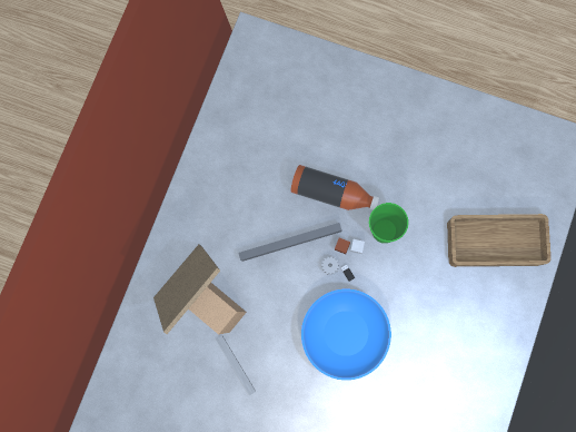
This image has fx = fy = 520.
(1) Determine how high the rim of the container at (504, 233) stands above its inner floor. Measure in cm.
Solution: 3.6
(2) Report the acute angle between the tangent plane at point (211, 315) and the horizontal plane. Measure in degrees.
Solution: 0
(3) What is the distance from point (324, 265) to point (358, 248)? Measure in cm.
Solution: 8.4
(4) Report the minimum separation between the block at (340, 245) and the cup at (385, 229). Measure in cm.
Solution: 5.1
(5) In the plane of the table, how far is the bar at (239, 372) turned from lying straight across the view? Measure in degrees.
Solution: 58
